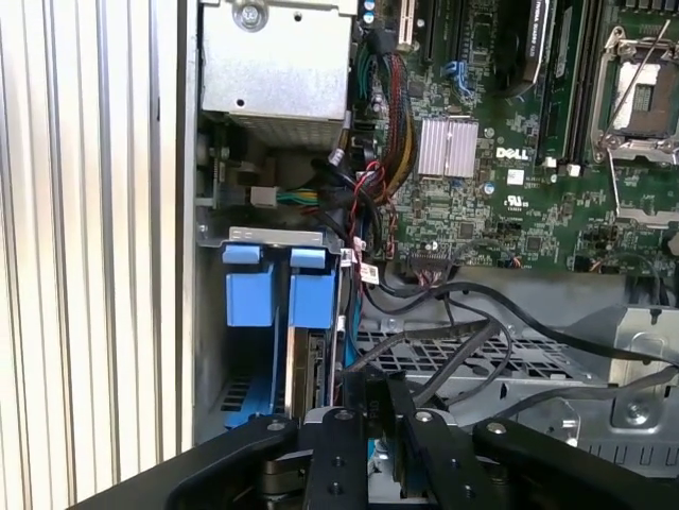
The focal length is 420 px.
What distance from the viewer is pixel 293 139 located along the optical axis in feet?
0.832

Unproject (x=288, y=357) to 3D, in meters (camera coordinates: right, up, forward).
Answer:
(-0.026, -0.050, 0.217)

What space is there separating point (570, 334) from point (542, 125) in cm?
16.2

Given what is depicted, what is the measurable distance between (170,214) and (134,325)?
101mm

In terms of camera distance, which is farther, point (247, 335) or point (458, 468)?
point (247, 335)

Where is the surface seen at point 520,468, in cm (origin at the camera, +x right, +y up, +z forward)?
(4.0, -4.5, 9.1)

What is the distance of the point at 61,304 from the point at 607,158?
1.521ft

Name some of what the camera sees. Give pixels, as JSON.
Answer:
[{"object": "perforated cage wall", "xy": [468, 361]}]

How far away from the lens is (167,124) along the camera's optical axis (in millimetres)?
337

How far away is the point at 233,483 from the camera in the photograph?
0.304ft

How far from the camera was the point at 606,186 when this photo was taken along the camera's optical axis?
0.341 meters

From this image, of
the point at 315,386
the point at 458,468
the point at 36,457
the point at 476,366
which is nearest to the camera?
the point at 458,468

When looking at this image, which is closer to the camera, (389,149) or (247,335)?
(389,149)

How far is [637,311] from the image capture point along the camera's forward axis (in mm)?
274

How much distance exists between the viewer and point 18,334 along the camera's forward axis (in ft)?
1.146

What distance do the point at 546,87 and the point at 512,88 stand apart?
2.47 inches

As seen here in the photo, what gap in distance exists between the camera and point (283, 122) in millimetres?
196

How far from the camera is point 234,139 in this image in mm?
215
